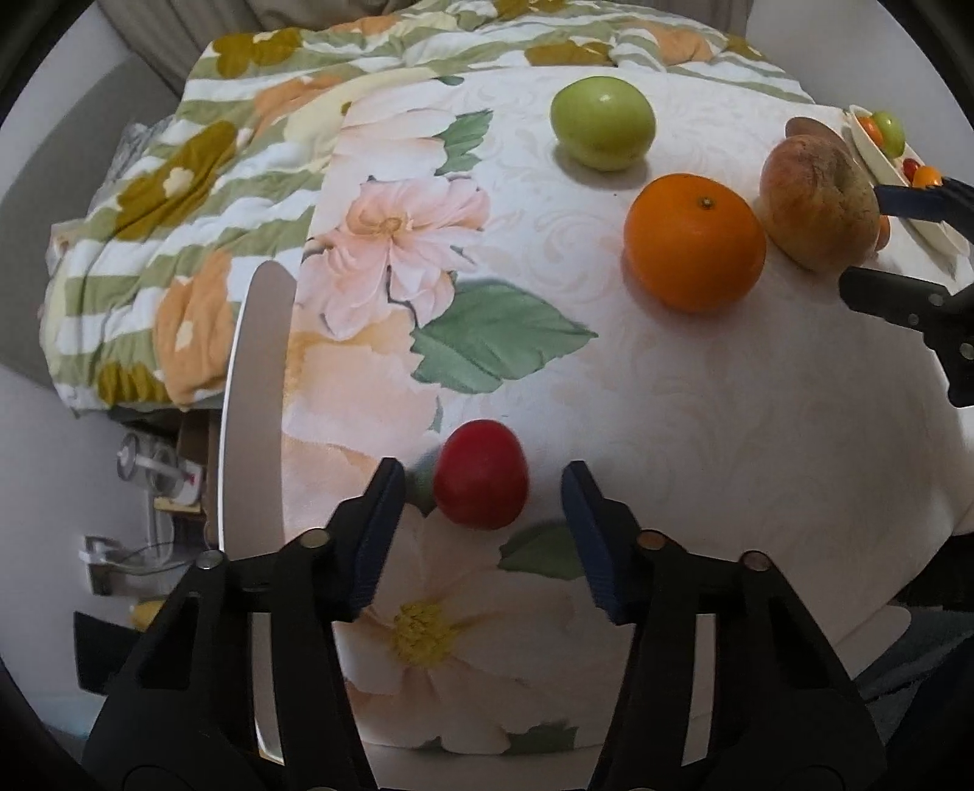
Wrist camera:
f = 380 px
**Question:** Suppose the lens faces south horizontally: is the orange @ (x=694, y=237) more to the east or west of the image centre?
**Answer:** West.

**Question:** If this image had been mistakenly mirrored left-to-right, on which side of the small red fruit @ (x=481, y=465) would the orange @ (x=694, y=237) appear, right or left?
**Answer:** Left.

